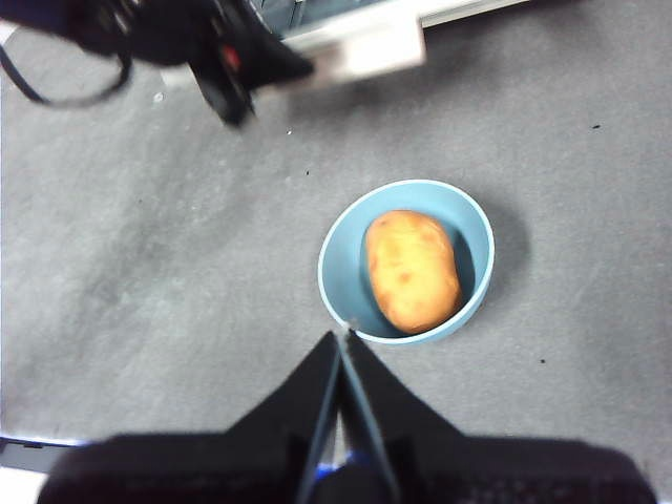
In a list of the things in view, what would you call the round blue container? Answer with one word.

Bowl

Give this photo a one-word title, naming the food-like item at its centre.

Potato

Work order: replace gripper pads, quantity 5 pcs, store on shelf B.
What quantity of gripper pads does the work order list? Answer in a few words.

5 pcs

Of the two, the bowl at (342, 282) and the spot at (356, 338), which one is farther back?

The bowl at (342, 282) sits farther back.

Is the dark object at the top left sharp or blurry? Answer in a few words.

It is blurry

Would the spot at (387, 455) be farther from the viewpoint than the spot at (137, 235)? True or false?

false

